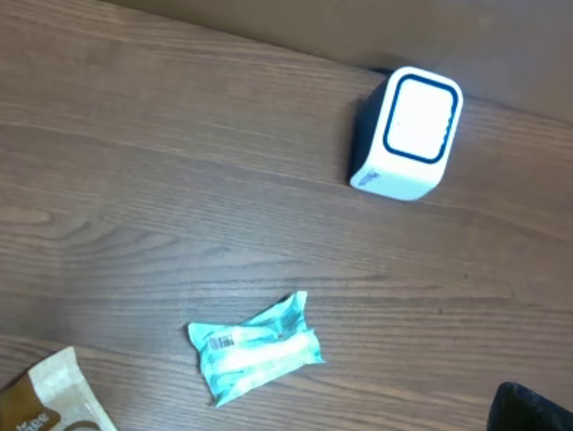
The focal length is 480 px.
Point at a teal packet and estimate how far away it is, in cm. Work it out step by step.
Location: (251, 351)
Edges: (201, 366), (313, 332)
Apparent size = √((313 - 201)² + (366 - 332)²) = 117 px
Physical size ≈ 12.2 cm
Distance from the camera = focal length × physical size / apparent size = 480 × 12.2 / 117 = 50.1 cm
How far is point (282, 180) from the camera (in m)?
0.55
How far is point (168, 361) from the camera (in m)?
0.48
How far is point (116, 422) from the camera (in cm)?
46.0
